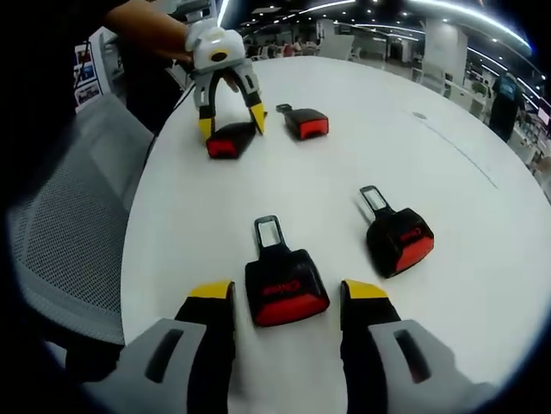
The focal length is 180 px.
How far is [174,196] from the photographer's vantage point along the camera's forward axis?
0.735 ft

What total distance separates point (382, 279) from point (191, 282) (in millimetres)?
171

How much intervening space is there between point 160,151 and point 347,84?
0.620 meters

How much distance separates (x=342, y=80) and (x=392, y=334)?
2.520 ft

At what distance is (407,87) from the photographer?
23.09 inches

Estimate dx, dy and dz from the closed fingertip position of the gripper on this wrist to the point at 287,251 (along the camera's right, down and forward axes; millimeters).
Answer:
(1, -25, 11)

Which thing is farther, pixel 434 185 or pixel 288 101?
pixel 288 101

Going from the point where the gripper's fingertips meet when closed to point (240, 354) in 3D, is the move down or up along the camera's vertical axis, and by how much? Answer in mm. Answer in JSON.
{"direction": "down", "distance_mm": 54}

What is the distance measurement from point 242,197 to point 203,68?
20.8cm

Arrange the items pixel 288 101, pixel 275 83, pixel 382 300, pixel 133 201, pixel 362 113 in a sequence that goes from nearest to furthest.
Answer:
pixel 382 300, pixel 133 201, pixel 362 113, pixel 288 101, pixel 275 83

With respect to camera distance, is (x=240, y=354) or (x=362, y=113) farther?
(x=362, y=113)

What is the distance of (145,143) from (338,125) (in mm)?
441

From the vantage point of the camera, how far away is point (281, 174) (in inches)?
8.86

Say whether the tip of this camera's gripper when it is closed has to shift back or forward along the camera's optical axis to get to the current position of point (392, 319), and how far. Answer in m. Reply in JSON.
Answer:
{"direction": "back", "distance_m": 0.067}

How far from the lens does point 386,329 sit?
52 mm

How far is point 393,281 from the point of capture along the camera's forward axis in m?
0.125

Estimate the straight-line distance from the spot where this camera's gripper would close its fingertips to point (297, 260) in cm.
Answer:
2.3

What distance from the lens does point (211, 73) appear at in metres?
0.220

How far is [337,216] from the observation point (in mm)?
177

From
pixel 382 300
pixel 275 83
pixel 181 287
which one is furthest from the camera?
pixel 275 83

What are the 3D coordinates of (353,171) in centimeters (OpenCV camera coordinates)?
(9.2, -4.1, 21.7)

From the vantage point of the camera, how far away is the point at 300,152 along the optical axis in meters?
0.254

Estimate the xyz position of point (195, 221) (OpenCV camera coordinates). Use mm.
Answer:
(-98, 20, 191)

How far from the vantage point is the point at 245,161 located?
9.93 inches

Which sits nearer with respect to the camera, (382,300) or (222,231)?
(382,300)

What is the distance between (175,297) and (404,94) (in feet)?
2.745

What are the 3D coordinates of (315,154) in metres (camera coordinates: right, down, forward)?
(0.048, -0.068, 0.246)
